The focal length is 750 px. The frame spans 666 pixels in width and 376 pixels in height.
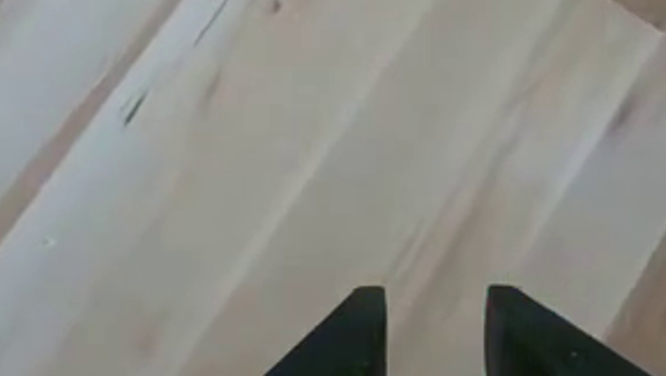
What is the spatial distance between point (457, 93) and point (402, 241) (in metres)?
0.067

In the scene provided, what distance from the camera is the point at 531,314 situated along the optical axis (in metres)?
0.094

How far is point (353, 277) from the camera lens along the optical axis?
0.301m

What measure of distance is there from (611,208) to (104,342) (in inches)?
8.36

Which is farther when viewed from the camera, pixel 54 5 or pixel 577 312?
pixel 54 5

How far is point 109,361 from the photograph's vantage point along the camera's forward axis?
0.297 m

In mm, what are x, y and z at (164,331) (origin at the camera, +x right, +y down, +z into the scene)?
(-66, 57, 299)

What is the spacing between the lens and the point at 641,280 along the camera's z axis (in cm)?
30.0

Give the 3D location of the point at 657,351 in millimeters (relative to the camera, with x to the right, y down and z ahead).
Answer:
(132, 67, 295)

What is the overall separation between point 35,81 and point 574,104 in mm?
225

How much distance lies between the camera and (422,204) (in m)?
0.306

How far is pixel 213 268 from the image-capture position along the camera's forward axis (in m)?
0.303

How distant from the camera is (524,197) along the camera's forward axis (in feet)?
1.002

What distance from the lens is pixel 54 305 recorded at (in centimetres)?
30.1

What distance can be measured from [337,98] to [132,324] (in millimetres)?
123

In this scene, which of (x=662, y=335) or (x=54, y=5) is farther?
(x=54, y=5)

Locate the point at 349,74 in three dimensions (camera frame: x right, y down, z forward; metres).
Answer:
(0.007, -0.047, 0.314)

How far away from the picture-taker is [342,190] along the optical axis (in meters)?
0.307

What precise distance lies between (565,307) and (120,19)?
22.0 centimetres

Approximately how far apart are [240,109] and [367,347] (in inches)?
9.37
